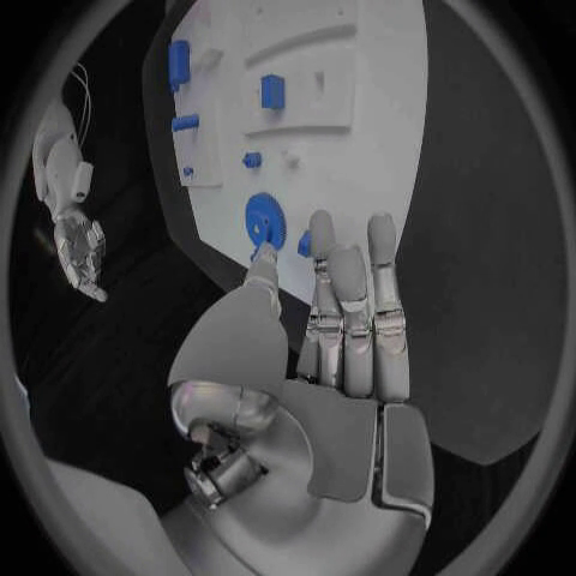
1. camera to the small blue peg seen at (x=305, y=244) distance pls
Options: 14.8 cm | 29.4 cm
14.8 cm
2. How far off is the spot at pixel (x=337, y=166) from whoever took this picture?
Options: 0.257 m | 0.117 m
0.117 m
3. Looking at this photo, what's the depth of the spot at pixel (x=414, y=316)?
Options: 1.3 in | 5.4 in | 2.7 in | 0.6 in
5.4 in
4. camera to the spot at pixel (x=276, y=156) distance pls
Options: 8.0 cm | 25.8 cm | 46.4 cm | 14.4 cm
14.4 cm
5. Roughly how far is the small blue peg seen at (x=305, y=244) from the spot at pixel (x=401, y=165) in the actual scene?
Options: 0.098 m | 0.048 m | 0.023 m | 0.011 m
0.098 m
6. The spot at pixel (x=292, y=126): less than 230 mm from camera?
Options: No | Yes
Yes
